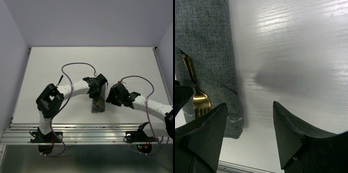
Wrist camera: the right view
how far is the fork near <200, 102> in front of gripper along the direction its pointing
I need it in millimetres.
roughly 31 mm
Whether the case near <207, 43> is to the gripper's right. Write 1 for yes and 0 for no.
0
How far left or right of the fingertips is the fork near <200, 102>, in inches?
2.8 in to the left
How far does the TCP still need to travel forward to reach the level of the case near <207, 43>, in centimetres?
roughly 5.9 cm
